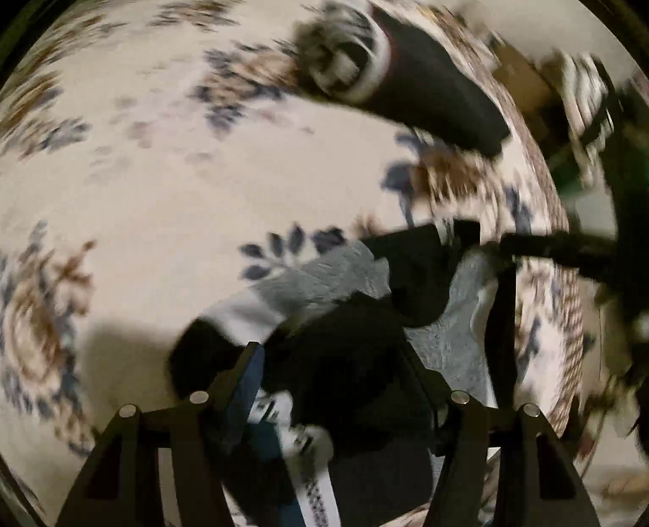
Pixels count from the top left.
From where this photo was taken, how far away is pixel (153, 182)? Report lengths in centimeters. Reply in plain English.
The camera sees pixel (153, 182) at a depth of 17.3 centimeters.
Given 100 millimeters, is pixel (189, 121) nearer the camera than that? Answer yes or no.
No.
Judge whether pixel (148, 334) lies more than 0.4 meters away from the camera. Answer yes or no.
No.
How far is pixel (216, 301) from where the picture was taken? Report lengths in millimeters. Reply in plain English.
The camera sees pixel (216, 301) at a depth of 168 millimeters.
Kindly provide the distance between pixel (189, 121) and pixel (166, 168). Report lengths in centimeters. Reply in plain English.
The 3D distance between pixel (189, 121) and pixel (166, 168) comes to 5.6 centimeters.
